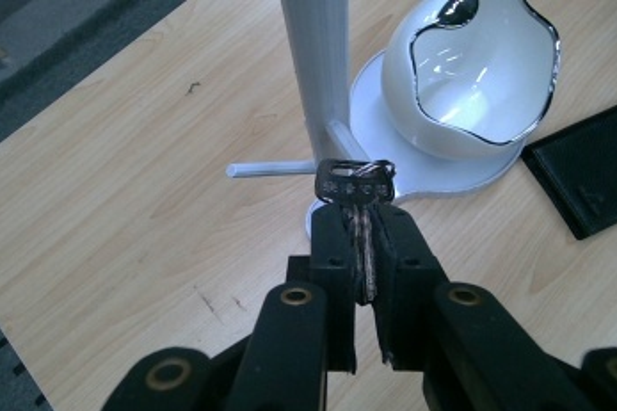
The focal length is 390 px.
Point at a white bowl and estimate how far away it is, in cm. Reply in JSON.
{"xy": [468, 73], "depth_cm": 36.0}
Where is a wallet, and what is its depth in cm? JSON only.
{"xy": [612, 164], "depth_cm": 33.3}
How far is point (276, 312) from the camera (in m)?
0.07
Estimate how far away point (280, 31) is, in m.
0.42
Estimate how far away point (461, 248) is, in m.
0.34
